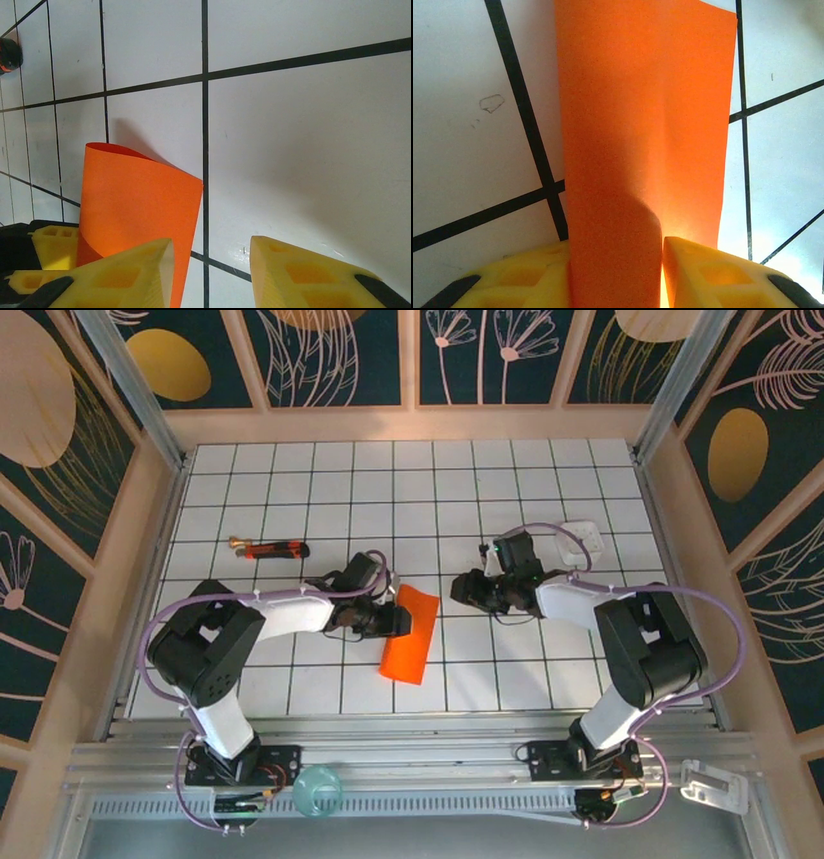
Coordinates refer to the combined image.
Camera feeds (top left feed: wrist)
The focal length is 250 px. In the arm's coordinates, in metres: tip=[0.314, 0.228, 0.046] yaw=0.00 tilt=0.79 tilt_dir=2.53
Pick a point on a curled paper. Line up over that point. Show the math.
Curled paper: pixel (137, 199)
Where the gripper would land: (257, 225)
Offset right in the image ≈ -0.075 m
Offset up in the image ≈ 0.007 m
Image right, in the arm's axes = (cos(yaw), sin(yaw)) = (cos(0.00), sin(0.00)) = (1.000, 0.000)
Image up, in the arm's axes = (-sin(yaw), cos(yaw)) = (0.000, 1.000)
Move = offset right · image right + offset up · image up = -0.075 · (1.000, 0.000) + 0.007 · (0.000, 1.000) = (-0.075, 0.007) m
New position = tip + move = (0.314, 0.228) + (-0.075, 0.007) = (0.239, 0.235) m
Length of the move = √((-0.075)² + 0.007²) = 0.075 m
Lined up before moving (within 0.02 m)? 0.075 ≥ 0.02, so no
